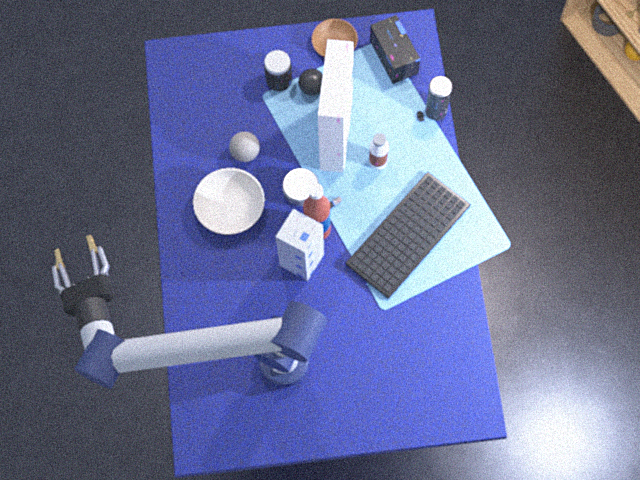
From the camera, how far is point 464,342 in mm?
2553

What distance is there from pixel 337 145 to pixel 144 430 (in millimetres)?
1182

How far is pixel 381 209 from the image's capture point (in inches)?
104.95

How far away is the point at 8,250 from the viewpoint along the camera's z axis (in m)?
3.488

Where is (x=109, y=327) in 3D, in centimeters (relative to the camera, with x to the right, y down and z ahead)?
(-42.3, 17.6, 229.7)

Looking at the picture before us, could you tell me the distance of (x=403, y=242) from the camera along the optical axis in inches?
103.06

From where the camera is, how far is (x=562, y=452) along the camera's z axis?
3243mm

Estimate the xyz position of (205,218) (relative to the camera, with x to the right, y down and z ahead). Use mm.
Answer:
(-265, -50, 2648)

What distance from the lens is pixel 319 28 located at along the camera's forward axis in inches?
110.93

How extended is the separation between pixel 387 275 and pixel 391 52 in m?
0.545

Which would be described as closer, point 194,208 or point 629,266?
point 194,208

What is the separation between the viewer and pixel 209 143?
273.7cm

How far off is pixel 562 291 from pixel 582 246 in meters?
0.159

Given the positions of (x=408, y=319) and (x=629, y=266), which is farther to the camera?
(x=629, y=266)

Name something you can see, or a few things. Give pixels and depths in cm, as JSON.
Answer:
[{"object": "box", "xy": [394, 49], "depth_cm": 272.8}, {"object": "jar", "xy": [278, 71], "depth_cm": 268.9}]

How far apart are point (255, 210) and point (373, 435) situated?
587mm

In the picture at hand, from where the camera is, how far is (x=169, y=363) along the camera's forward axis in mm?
2243

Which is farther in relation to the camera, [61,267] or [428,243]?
[428,243]
